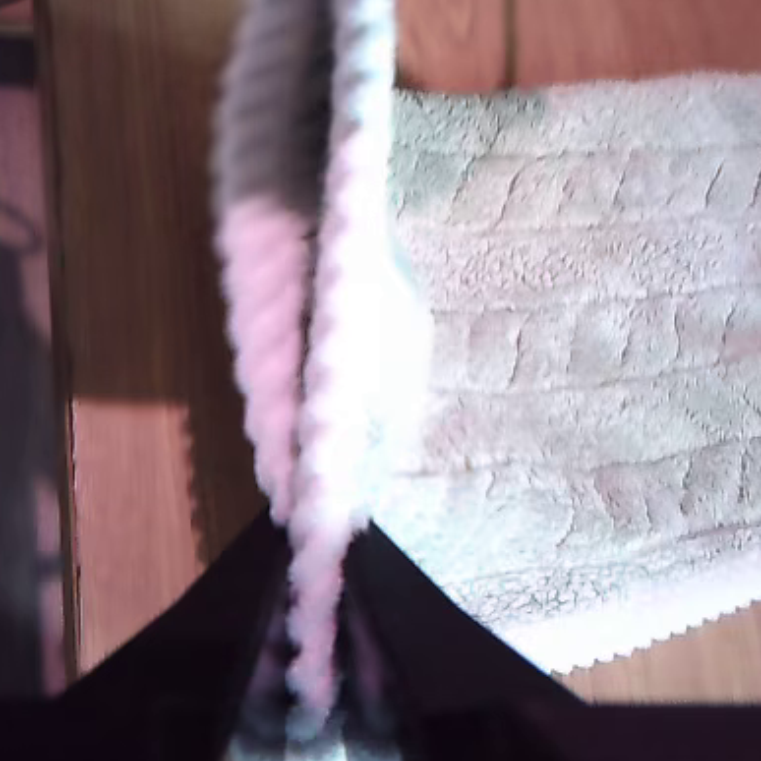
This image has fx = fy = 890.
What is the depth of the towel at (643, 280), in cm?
24.7
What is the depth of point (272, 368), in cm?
12.0
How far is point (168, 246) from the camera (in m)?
0.203
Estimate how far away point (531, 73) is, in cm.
26.0
